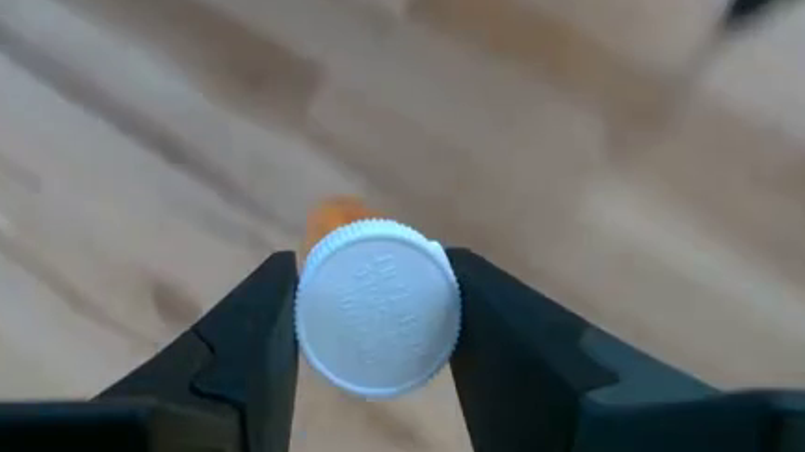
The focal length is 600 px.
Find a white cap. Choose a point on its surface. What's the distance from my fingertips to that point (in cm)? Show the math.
Where the fingertips would meet: pixel (377, 274), depth ≈ 10.9 cm
White cap: pixel (378, 289), depth ≈ 9.1 cm
Forward = object depth - fingertip depth = 9.1 - 10.9 = -1.8 cm
Right of the fingertips ≈ -0.2 cm
Down from the fingertips ≈ -0.1 cm
Distance = sqrt(forward^2 + right^2 + down^2) = sqrt((-1.8)^2 + (-0.2)^2 + (-0.1)^2) = 1.8 cm
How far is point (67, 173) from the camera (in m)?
0.349
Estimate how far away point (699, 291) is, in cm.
27.5
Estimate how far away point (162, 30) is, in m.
0.344
